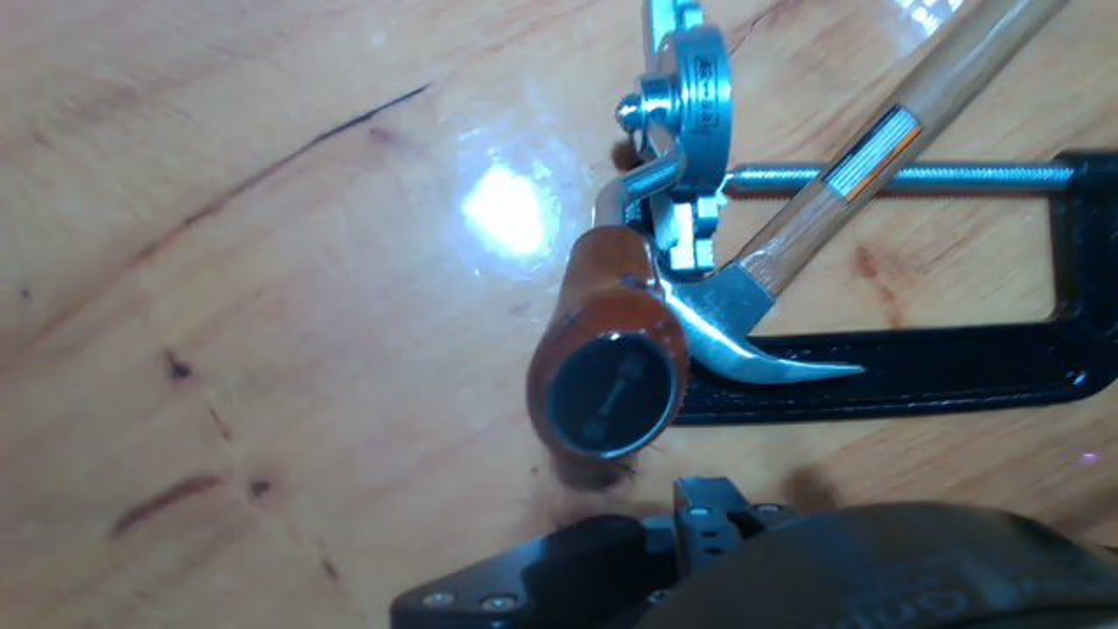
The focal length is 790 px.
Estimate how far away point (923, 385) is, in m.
0.401
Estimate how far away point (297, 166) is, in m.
0.439
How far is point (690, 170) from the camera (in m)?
0.347
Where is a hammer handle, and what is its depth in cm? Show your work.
Pixel: (956, 70)
Endpoints: (880, 109), (921, 149)
Apparent size = sqrt((921 - 880)**2 + (149 - 109)**2) = 57 px
Actual size ~ 2.8 cm
Depth = focal length * actual size / apparent size = 790 * 2.8 / 57 = 38.8 cm
